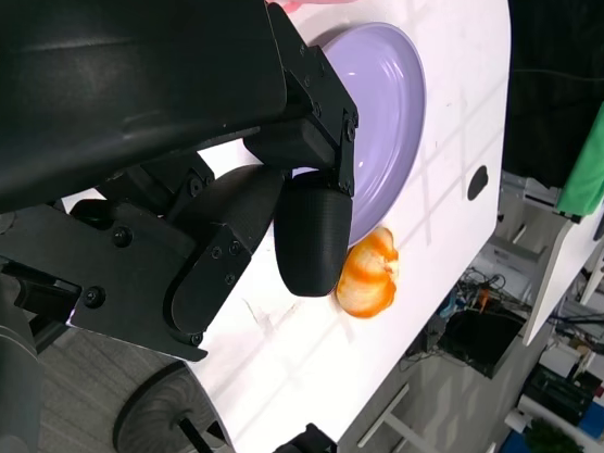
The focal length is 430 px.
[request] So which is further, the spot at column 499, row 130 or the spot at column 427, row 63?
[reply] the spot at column 499, row 130
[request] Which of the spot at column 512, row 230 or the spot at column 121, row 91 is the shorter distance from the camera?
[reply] the spot at column 121, row 91
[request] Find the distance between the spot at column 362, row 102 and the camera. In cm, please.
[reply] roughly 39.0 centimetres
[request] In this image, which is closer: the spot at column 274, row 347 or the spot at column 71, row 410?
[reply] the spot at column 274, row 347
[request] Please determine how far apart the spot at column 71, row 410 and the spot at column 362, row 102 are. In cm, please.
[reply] roughly 122.2 centimetres
